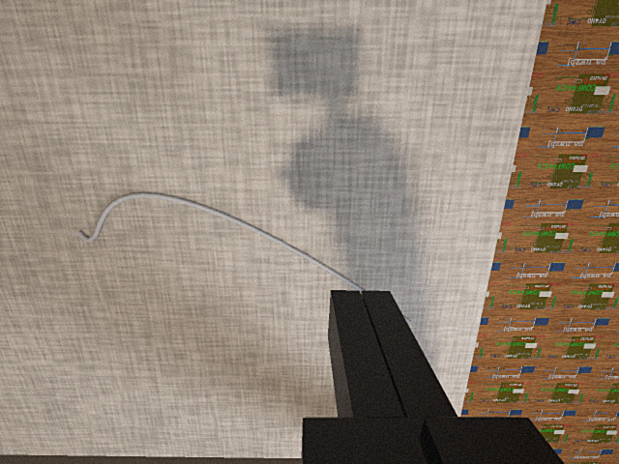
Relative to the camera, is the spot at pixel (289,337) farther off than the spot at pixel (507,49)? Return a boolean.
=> true
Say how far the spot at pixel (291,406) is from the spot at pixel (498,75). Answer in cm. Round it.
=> 40
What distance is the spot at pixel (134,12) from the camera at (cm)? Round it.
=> 23
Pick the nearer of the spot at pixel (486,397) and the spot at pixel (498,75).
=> spot at pixel (498,75)
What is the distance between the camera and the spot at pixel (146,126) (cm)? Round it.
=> 26
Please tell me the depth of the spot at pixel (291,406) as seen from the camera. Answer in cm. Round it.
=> 35
